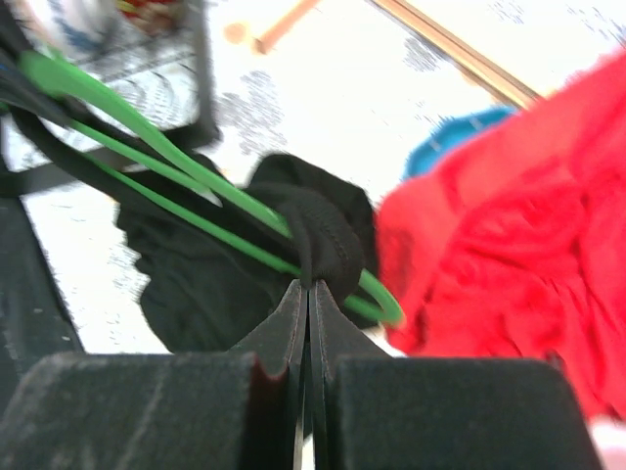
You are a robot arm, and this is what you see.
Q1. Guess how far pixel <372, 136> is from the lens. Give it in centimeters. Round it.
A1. 41 cm

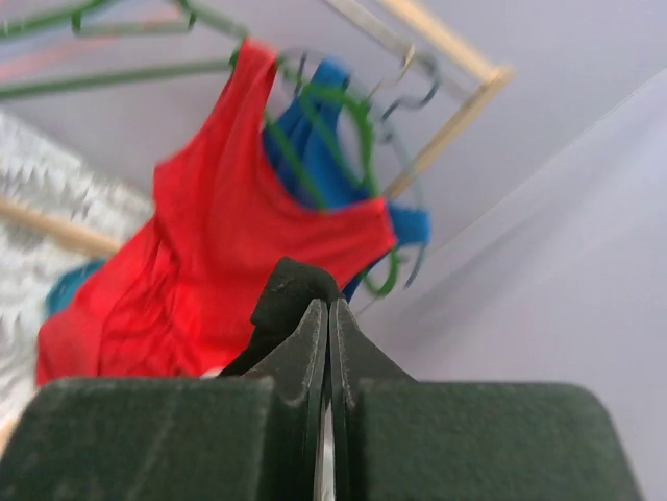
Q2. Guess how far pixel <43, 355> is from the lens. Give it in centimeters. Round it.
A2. 56 cm

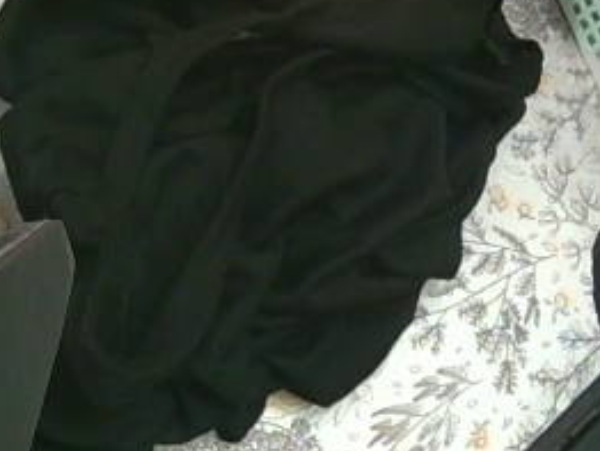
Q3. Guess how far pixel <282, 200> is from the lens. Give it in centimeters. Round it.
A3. 38 cm

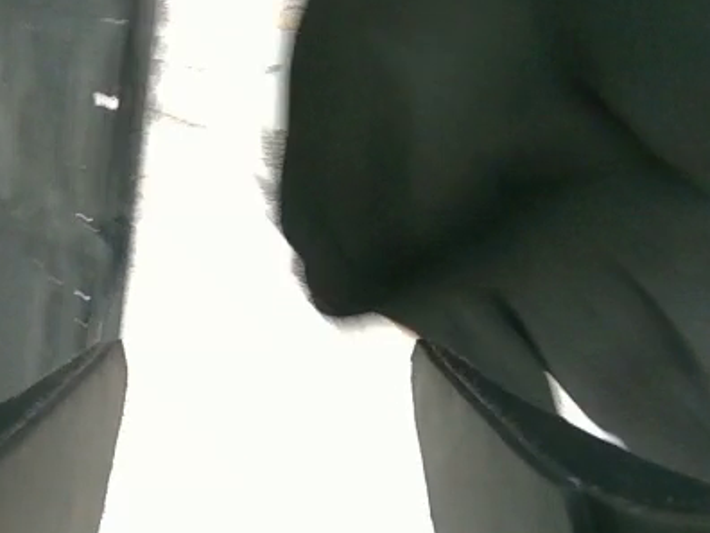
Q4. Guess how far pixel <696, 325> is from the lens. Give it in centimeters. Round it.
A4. 22 cm

